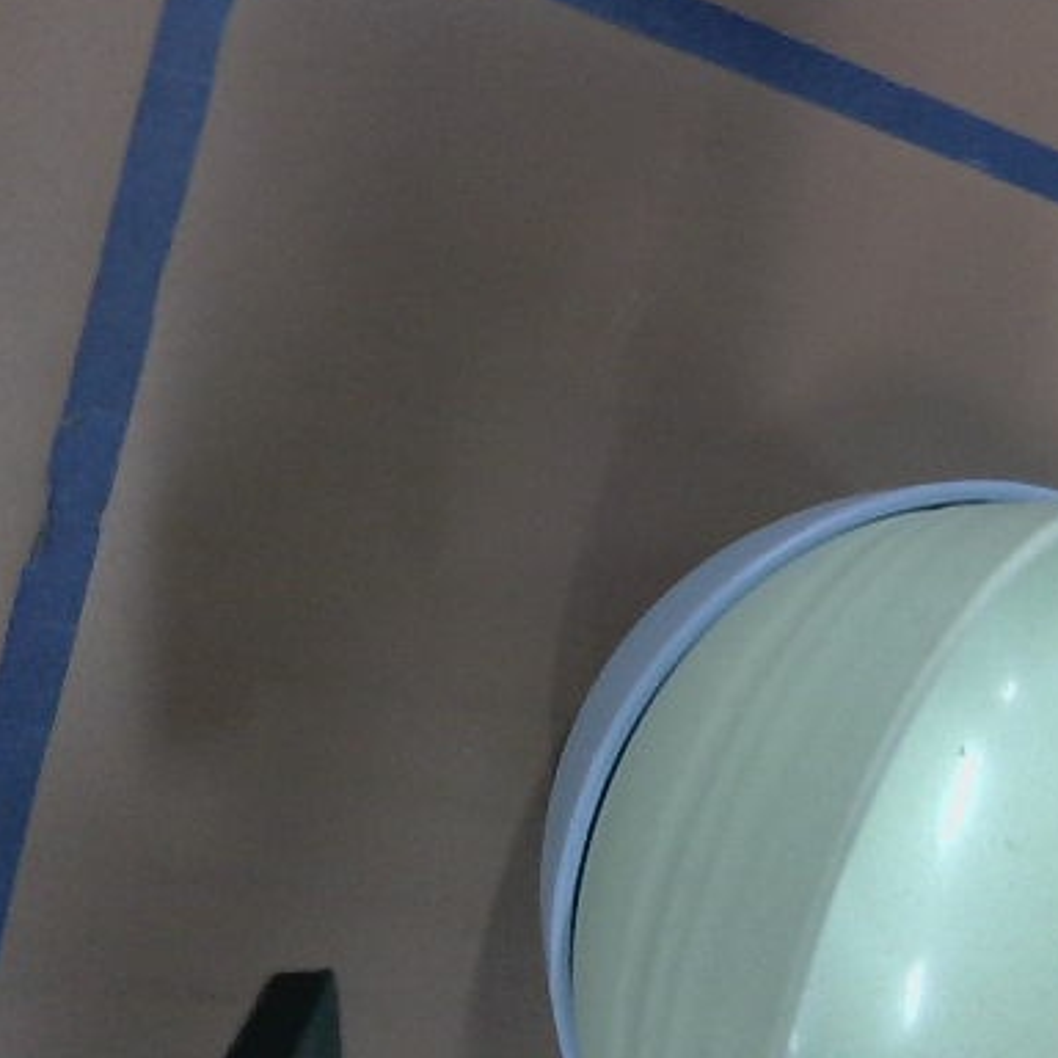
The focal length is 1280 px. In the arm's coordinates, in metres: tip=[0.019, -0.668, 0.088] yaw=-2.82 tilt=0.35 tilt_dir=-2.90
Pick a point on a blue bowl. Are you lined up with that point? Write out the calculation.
Blue bowl: at (618, 748)
Spot straight below the gripper: (718, 995)
Error right in the picture ≈ -0.001 m
Error up in the picture ≈ 0.022 m
Picture right, in the arm's axes = (cos(yaw), sin(yaw)) = (cos(-2.82), sin(-2.82)) = (-0.949, -0.316)
Picture up, in the arm's axes = (-sin(yaw), cos(yaw)) = (0.316, -0.949)
Move = error right × picture right + error up × picture up = -0.001 × (-0.949, -0.316) + 0.022 × (0.316, -0.949) = (0.008, -0.021) m
Target = tip + move = (0.019, -0.668) + (0.008, -0.021) = (0.027, -0.689) m
Length of the move = √(0.008² + (-0.021)²) = 0.022 m
Lined up (within 0.02 m)? 0.022 ≥ 0.02, so no
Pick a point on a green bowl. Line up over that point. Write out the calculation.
Green bowl: at (913, 866)
Spot straight below the gripper: (718, 995)
Error right in the picture ≈ 0.073 m
Error up in the picture ≈ -0.022 m (measured parallel to the ground, though from here the point appears above the landing spot)
Picture right, in the arm's axes = (cos(yaw), sin(yaw)) = (cos(-2.82), sin(-2.82)) = (-0.949, -0.316)
Picture up, in the arm's axes = (-sin(yaw), cos(yaw)) = (0.316, -0.949)
Move = error right × picture right + error up × picture up = 0.073 × (-0.949, -0.316) + (-0.022) × (0.316, -0.949) = (-0.076, -0.002) m
Target = tip + move = (0.019, -0.668) + (-0.076, -0.002) = (-0.057, -0.670) m
Length of the move = √((-0.076)² + (-0.002)²) = 0.076 m
Lined up before the move (within 0.02 m)? 0.076 ≥ 0.02, so no
